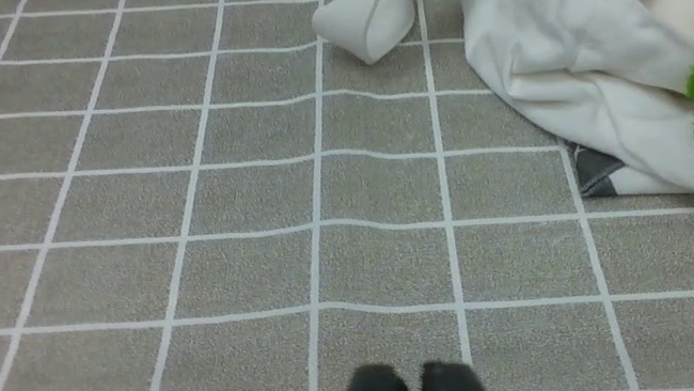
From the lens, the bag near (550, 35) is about 35 centimeters away.
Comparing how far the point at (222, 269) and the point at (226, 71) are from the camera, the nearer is the point at (222, 269).
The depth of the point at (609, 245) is 33 centimeters.
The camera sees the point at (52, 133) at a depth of 39 centimeters.
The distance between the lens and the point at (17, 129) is 40 centimeters.
